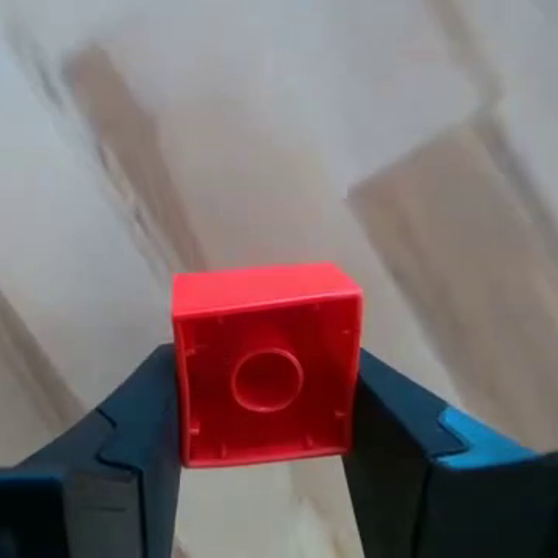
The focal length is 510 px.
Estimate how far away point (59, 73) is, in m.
0.121
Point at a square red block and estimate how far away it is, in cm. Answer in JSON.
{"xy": [267, 365], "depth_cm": 8.7}
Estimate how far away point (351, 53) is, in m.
0.117
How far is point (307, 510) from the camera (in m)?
0.137
